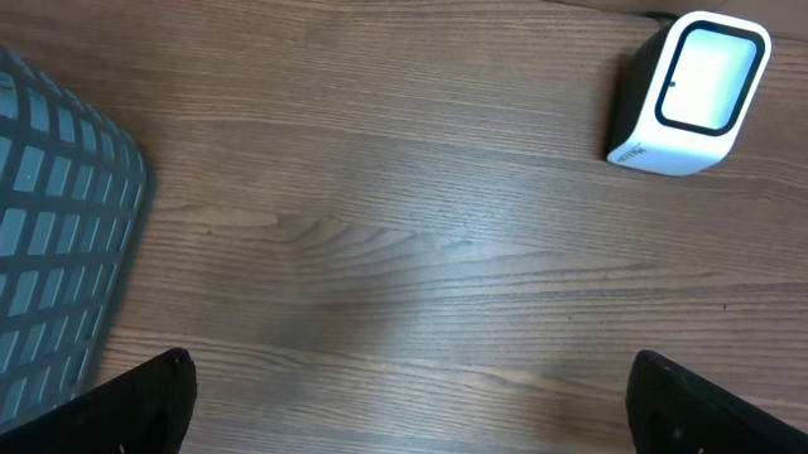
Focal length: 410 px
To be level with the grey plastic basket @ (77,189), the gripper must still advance 0.184 m.
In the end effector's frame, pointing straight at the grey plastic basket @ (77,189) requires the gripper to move down.
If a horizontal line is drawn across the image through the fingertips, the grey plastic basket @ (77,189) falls above it.
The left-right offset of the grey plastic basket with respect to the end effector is 0.220 m left.
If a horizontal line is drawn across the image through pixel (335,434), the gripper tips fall above it.
